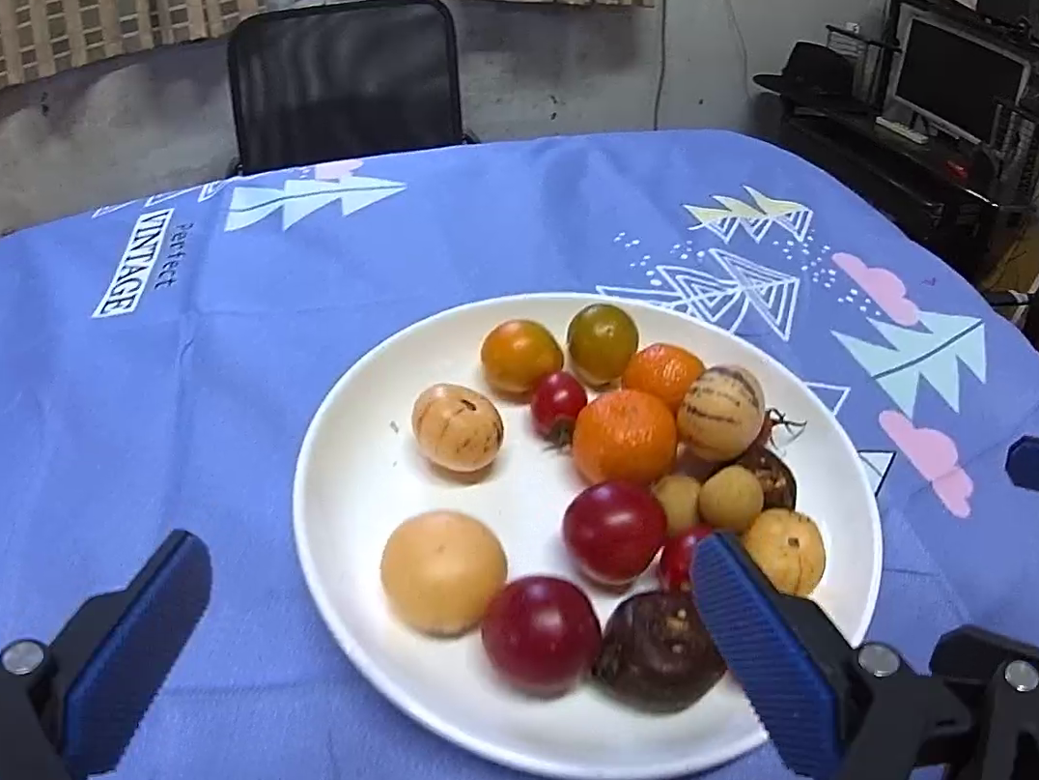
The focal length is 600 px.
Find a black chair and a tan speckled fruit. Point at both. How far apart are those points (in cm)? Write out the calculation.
Black chair: pixel (343, 69), depth ≈ 98.4 cm
Tan speckled fruit: pixel (458, 426), depth ≈ 25.1 cm
Offset in the image plane ≈ 60.0 cm
Depth offset = 98.4 - 25.1 = 73.3 cm
Straight-line distance = √(offset in the image plane² + depth offset²) = √(60.0² + 73.3²) = 94.7 cm
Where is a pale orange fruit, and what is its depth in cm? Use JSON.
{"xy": [444, 571], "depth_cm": 19.6}
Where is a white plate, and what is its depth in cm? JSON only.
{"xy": [374, 483], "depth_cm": 25.9}
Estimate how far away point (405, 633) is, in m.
0.200
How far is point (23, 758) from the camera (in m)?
0.043
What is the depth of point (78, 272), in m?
0.428
